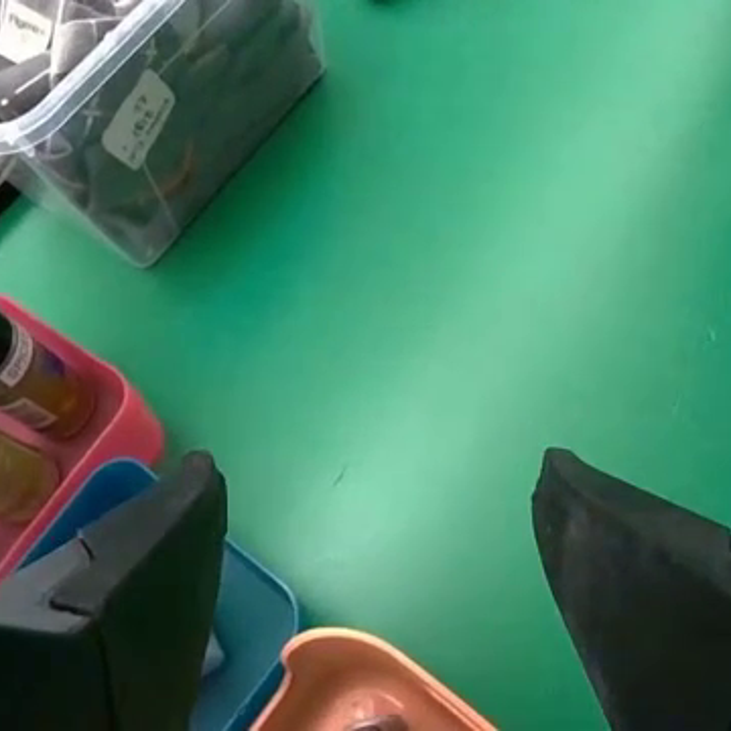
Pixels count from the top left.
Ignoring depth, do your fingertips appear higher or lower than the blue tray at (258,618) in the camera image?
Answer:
In the camera image, the fingertips appear higher than the blue tray at (258,618).
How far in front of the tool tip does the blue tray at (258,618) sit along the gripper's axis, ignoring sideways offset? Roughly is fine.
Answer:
That'd be 0.18 m.
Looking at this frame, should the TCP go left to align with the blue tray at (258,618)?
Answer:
yes
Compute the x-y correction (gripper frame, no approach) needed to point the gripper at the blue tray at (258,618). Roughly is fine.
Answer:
Shift 0.04 m to the left and 0.18 m down.
